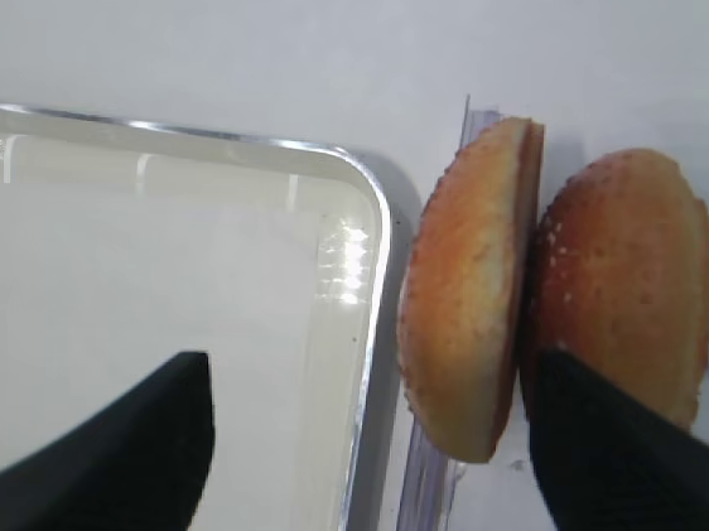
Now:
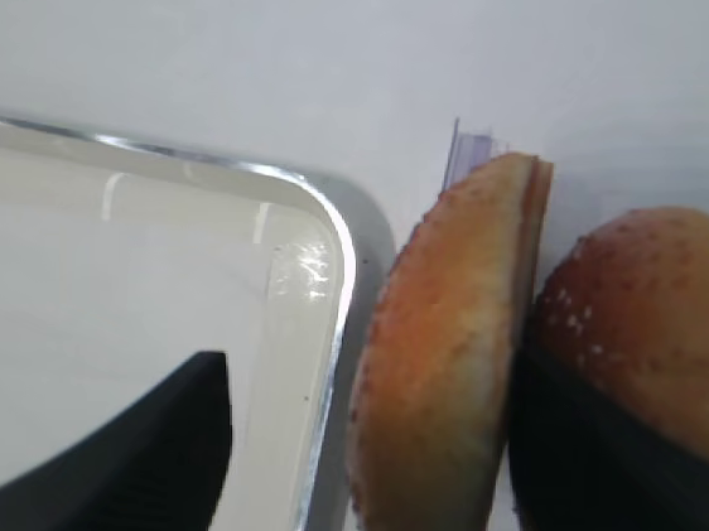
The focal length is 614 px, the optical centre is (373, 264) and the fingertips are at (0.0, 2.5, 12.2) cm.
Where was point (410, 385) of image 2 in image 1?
[444, 287]
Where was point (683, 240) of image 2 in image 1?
[626, 167]
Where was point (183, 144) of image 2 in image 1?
[224, 127]
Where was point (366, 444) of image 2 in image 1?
[414, 335]
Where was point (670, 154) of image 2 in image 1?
[640, 118]
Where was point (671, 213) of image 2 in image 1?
[627, 152]
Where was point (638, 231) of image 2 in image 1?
[600, 165]
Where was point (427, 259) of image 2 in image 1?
[450, 198]
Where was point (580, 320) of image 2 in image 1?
[554, 234]
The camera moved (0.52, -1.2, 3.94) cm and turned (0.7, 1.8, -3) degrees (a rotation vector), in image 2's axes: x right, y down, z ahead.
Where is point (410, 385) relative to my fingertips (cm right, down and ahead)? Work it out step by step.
Same point in image 1: (444, 287)
Lens distortion: small
Corrected for the turn = (444, 287) rotated by (-0.7, -1.8, 3) degrees = (423, 298)
Disparity in y = 298 - 385 = -87 px
Pixels from centre = 298 - 264 = 34 px
Depth = (focal length * move down - pixels from centre * move ahead) / disparity = (614 * (-1.2) - 34 * 3.94) / (-87) = (-736.8 - 133.96) / (-87) = -870.76 / (-87) = 10.0 cm
Right of the camera = (x - centre x) * depth / focal length = (410 - 373) * 10.0 / 614 = 0.6 cm
Down from the camera = (y - centre y) * depth / focal length = (385 - 264) * 10.0 / 614 = 2.0 cm
From the fingertips = (right, down, depth) - fingertips = (0.6, 2.0, 10.0) - (0.0, 2.5, 12.2) = (0.6, -0.5, -2.2) cm
Between the fingers? maybe
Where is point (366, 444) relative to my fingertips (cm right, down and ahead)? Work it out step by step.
Same point in image 1: (414, 335)
Lens distortion: small
Corrected for the turn = (414, 335) rotated by (-0.7, -1.8, 3) degrees = (391, 344)
Disparity in y = 344 - 444 = -100 px
Pixels from centre = 344 - 264 = 80 px
Depth = (focal length * move down - pixels from centre * move ahead) / disparity = (614 * (-1.2) - 80 * 3.94) / (-100) = (-736.8 - 315.2) / (-100) = -1052 / (-100) = 10.5 cm
Right of the camera = (x - centre x) * depth / focal length = (366 - 373) * 10.5 / 614 = -0.1 cm
Down from the camera = (y - centre y) * depth / focal length = (444 - 264) * 10.5 / 614 = 3.1 cm
From the fingertips = (right, down, depth) - fingertips = (-0.1, 3.1, 10.5) - (0.0, 2.5, 12.2) = (-0.1, 0.6, -1.7) cm
Between the fingers? yes
